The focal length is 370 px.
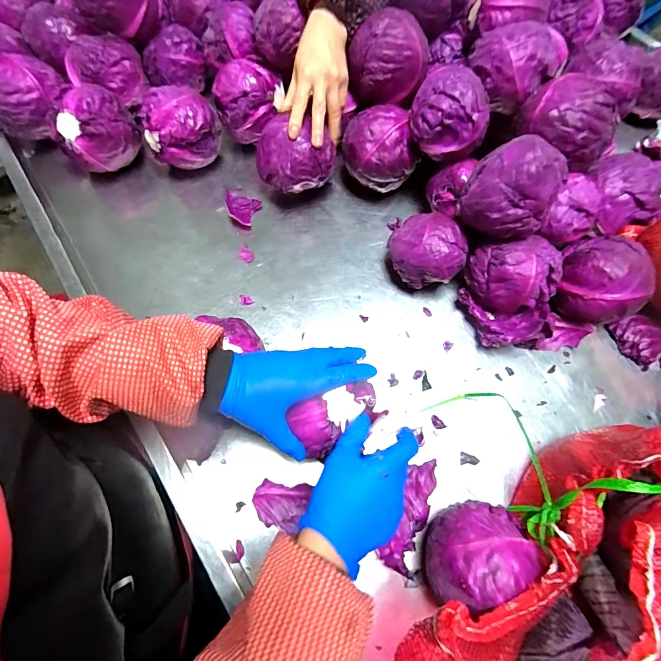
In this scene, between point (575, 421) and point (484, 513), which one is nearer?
point (484, 513)

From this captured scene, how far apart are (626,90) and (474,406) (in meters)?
0.522

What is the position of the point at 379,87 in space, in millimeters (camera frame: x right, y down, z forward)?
(69, -339, 519)

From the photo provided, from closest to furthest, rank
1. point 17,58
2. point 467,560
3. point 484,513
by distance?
point 467,560
point 484,513
point 17,58

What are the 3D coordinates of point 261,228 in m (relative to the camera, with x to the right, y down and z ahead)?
(-0.108, -0.161, 0.589)

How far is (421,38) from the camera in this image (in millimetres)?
486

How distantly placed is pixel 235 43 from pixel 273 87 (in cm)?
11.1

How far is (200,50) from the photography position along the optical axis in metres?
0.634

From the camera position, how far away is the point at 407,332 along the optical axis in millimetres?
521

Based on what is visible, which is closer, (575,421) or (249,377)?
(249,377)

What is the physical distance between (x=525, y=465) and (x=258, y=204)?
1.726ft

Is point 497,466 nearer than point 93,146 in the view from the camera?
Yes

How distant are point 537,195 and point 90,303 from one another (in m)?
0.453

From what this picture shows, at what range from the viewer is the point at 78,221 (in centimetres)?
58.3

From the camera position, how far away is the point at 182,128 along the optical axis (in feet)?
1.781

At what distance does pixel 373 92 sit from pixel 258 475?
21.47 inches

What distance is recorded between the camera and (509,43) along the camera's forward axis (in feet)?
1.499

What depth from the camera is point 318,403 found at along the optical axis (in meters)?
0.371

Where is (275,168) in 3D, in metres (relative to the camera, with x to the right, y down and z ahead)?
(-0.078, -0.232, 0.533)

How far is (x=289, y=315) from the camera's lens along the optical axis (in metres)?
0.533

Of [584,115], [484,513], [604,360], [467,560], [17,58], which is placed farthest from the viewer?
[17,58]

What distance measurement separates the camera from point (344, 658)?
0.815 ft
